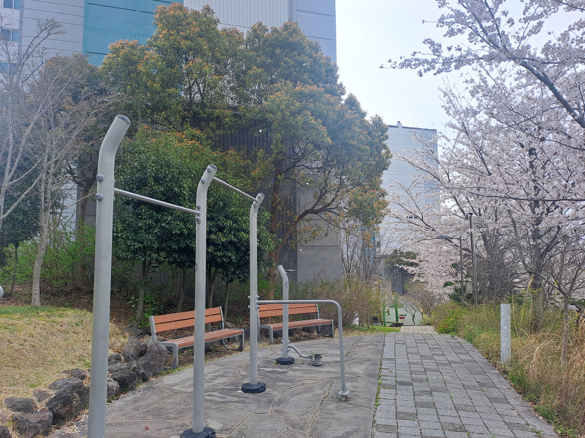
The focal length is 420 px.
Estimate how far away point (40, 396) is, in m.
4.160
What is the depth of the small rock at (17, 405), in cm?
395.0
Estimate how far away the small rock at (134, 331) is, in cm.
750.0
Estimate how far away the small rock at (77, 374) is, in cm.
465.0
